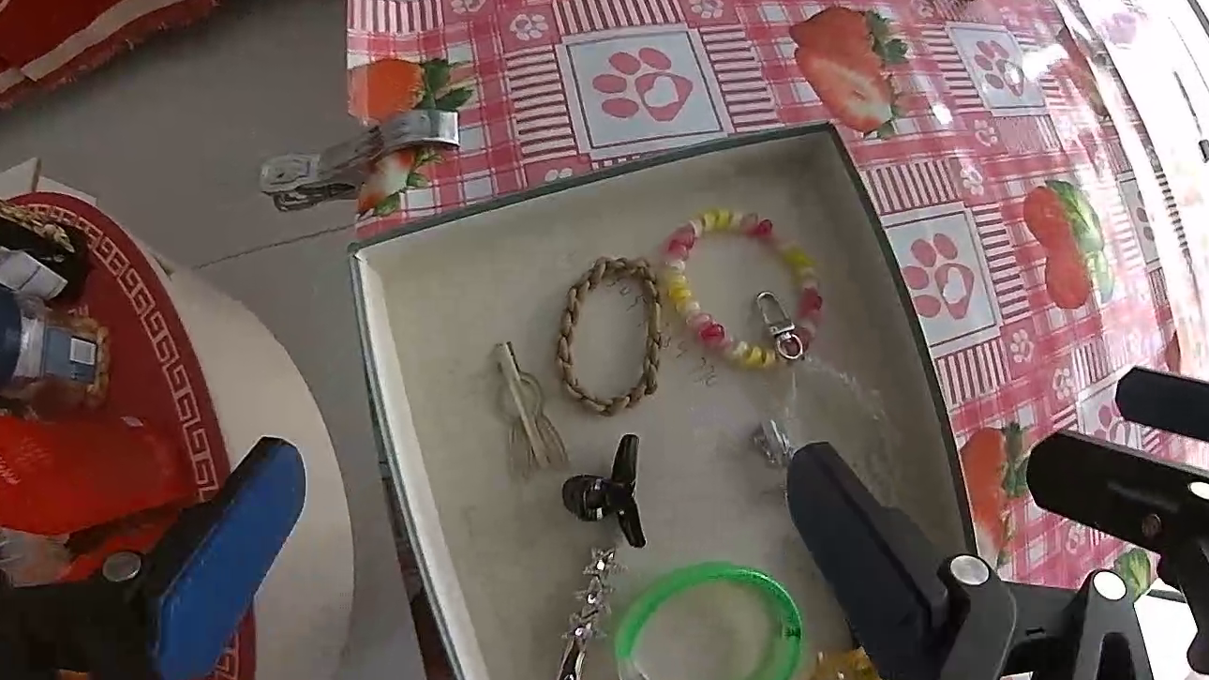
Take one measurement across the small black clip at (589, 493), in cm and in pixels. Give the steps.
True span ≈ 2.6 cm
Endpoints: (562, 496), (634, 490)
Span in pixels = √((634 − 562)² + (496 − 490)²) = 72 px
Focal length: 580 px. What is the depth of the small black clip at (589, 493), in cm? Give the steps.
Distance from the camera = focal length × true span ÷ span in pixels = 580 × 2.6 ÷ 72 = 20.9 cm
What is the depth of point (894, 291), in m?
0.21
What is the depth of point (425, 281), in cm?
23.7
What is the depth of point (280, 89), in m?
0.89
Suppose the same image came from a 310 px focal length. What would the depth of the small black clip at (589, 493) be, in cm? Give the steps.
Distance from the camera = focal length × true span ÷ span in pixels = 310 × 2.6 ÷ 72 = 11.2 cm
